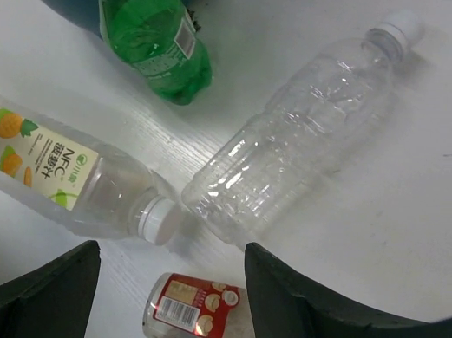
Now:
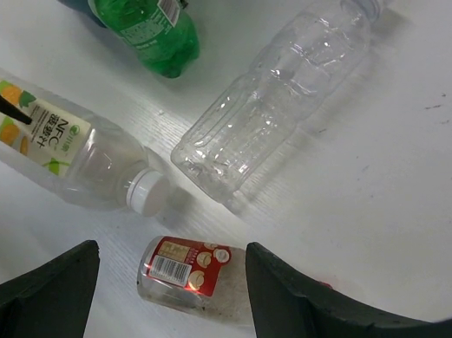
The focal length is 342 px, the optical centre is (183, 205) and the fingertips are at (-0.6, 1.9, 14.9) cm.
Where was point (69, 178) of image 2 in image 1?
[77, 209]
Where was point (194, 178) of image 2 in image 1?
[206, 218]
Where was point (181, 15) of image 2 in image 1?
[196, 46]
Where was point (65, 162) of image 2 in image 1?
[73, 193]
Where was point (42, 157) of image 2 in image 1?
[47, 188]
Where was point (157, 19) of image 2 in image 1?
[172, 53]
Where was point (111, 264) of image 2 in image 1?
[114, 294]
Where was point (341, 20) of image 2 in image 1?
[361, 62]
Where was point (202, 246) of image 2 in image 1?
[210, 287]
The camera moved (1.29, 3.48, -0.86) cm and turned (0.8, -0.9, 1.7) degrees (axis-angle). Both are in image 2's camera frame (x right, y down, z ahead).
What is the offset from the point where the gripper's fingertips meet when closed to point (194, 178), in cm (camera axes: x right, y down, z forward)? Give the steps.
Same point in image 1: (206, 218)
Lens distortion: small
Corrected for the turn = (206, 218) rotated by (-0.8, 0.9, -1.7) degrees = (212, 222)
Disparity in y = 222 - 178 = 44 px
Pixels from centre = 222 - 205 = 17 px
Depth = (focal length * move down - pixels from centre * move ahead) / disparity = (342 * 3.48 - 17 * (-0.86)) / 44 = (1190.16 - (-14.62)) / 44 = 1204.78 / 44 = 27.4 cm
Right of the camera = (x - centre x) * depth / focal length = (194 - 183) * 27.4 / 342 = 0.9 cm
Down from the camera = (y - centre y) * depth / focal length = (178 - 205) * 27.4 / 342 = -2.2 cm
From the fingertips = (right, down, depth) - fingertips = (0.9, -2.2, 27.4) - (-0.6, 1.9, 14.9) = (1.5, -4.1, 12.5) cm
Would the fingertips close on that exact spot? no
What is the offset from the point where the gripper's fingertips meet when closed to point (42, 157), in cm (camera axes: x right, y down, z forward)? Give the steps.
Same point in image 1: (47, 188)
Lens distortion: small
Corrected for the turn = (47, 188) rotated by (-0.8, 0.9, -1.7) degrees = (53, 197)
Disparity in y = 197 - 157 = 40 px
Pixels from centre = 197 - 205 = -8 px
Depth = (focal length * move down - pixels from centre * move ahead) / disparity = (342 * 3.48 - (-8) * (-0.86)) / 40 = (1190.16 - 6.88) / 40 = 1183.28 / 40 = 29.6 cm
Right of the camera ~ -12.3 cm
Down from the camera ~ -4.2 cm
From the fingertips = (right, down, depth) - fingertips = (-12.3, -4.2, 29.6) - (-0.6, 1.9, 14.9) = (-11.7, -6.1, 14.7) cm
Would the fingertips close on that exact spot? no
